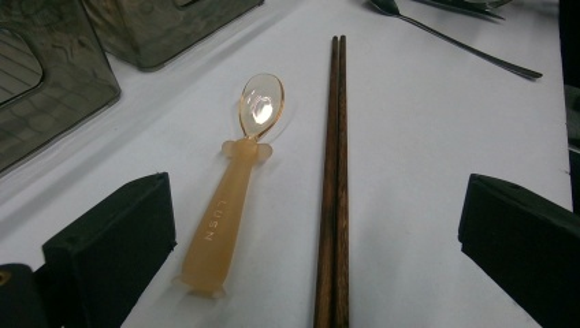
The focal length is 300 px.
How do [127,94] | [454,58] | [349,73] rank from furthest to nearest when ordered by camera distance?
[454,58] → [349,73] → [127,94]

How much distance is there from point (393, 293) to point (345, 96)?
0.13m

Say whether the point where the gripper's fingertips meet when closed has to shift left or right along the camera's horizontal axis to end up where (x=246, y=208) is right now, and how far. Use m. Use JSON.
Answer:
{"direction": "left", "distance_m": 0.031}

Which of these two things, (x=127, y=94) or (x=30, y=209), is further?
(x=127, y=94)

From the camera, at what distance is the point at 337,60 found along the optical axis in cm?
23.0

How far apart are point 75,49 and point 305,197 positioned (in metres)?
0.14

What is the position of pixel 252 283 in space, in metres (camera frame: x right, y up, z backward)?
(-0.016, -0.051, -0.126)

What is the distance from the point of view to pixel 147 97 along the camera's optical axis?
191 mm

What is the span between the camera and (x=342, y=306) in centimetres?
12.0

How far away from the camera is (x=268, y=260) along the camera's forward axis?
0.13m

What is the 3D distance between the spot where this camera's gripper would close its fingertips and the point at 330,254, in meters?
0.04

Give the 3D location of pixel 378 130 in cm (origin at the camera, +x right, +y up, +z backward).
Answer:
(5.6, 2.2, -19.0)

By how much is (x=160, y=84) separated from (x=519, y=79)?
0.28 meters

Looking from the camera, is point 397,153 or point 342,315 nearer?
point 342,315

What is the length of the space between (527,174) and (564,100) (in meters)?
0.10

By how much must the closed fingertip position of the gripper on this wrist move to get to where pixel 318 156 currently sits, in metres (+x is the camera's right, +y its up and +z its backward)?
(0.007, 0.012, -0.059)

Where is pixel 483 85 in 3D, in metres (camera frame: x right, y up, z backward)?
(0.151, 0.062, -0.230)

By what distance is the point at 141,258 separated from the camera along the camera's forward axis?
2.85 inches

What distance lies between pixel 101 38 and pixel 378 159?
0.20m

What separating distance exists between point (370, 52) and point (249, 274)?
0.660 feet

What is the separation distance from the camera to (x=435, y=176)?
0.17 meters

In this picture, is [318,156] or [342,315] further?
[318,156]

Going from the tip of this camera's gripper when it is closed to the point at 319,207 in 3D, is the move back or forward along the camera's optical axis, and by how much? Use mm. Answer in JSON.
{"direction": "forward", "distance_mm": 38}

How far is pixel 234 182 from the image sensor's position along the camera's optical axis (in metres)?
0.14

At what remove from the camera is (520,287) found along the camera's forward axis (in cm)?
6.8

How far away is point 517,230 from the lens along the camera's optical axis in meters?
0.07

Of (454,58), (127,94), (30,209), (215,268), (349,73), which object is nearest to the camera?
(215,268)
